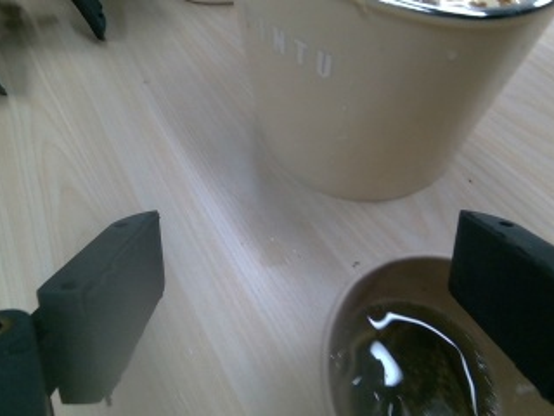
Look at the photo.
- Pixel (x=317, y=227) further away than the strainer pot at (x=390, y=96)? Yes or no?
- yes
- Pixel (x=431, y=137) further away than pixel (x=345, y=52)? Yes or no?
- yes
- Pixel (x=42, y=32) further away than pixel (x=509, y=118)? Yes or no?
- yes
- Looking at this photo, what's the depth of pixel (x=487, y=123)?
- 0.254 meters
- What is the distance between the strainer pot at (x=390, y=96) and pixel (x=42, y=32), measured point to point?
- 0.305 meters
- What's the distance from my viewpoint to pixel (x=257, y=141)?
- 0.249 meters
